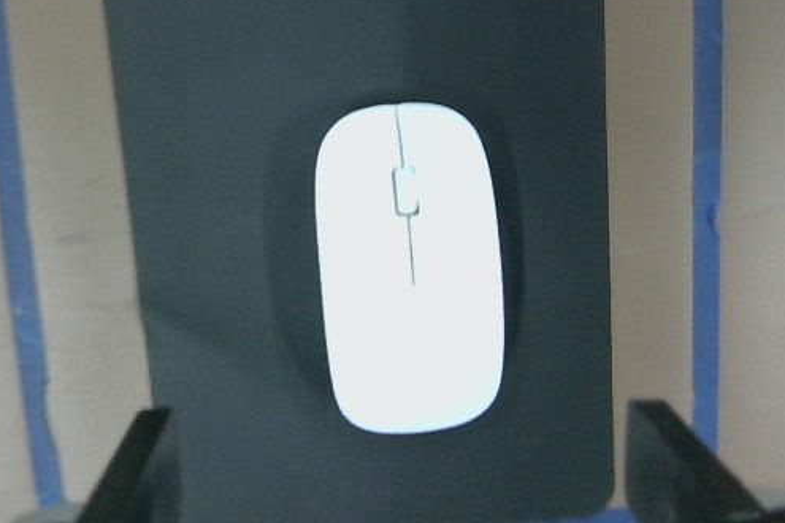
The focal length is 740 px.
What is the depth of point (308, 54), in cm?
24.6
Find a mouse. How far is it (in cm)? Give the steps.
Pixel: (408, 235)
Endpoints: (397, 104), (422, 431)
Span in the image = sqrt((422 - 397)**2 + (431 - 104)**2) = 328 px
True span ~ 10.9 cm
Distance from the camera = focal length * true span / span in the image = 740 * 10.9 / 328 = 24.6 cm
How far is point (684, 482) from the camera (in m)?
0.12
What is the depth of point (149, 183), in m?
0.25
